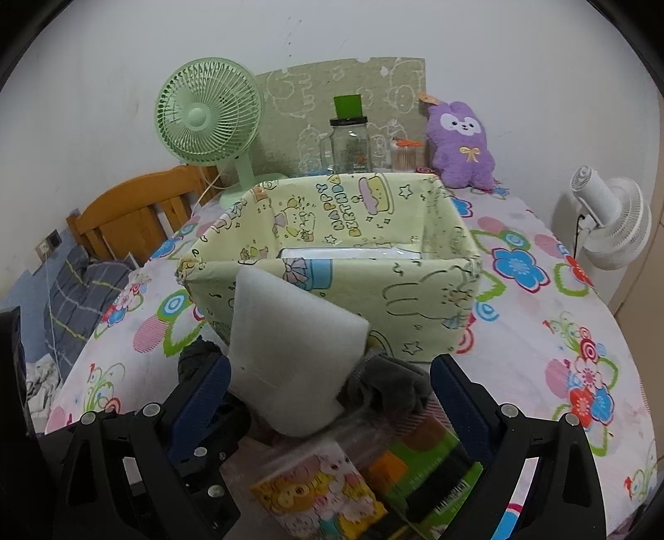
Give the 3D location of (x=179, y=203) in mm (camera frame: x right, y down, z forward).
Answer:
(-459, -248, 655)

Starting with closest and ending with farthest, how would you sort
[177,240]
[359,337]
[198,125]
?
[359,337] → [198,125] → [177,240]

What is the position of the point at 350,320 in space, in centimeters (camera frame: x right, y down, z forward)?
(1.0, 1.8, 12.8)

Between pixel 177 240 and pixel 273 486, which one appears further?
pixel 177 240

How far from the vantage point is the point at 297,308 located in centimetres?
12.3

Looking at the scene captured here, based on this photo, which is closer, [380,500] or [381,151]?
[380,500]

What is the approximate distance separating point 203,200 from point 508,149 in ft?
2.76

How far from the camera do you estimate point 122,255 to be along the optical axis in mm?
819

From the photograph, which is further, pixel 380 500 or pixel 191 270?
pixel 191 270

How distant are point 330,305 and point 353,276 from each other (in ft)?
0.06

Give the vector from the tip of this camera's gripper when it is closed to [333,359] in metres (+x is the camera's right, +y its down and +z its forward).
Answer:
(0.001, 0.002, -0.001)

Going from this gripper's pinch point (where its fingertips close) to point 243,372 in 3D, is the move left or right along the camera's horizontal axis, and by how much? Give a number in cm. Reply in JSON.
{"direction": "left", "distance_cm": 5.0}

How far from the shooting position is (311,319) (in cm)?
12.3

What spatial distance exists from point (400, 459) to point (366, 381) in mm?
52

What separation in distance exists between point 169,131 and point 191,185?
11.00 inches

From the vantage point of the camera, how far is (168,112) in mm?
314

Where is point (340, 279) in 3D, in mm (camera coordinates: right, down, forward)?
(5, -3, 134)

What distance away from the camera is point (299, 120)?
20.39 inches

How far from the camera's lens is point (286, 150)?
0.57 m

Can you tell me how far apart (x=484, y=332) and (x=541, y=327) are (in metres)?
0.07

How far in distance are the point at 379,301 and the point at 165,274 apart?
0.35 meters

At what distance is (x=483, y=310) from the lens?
0.689 ft

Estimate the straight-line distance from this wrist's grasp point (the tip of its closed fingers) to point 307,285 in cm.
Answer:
4.0

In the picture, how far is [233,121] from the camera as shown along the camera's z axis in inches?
13.59

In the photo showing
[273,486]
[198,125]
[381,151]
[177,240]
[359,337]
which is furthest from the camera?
[381,151]

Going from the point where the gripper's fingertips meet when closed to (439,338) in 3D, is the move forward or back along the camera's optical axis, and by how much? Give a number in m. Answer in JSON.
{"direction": "forward", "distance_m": 0.027}

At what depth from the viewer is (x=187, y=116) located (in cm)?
31.4
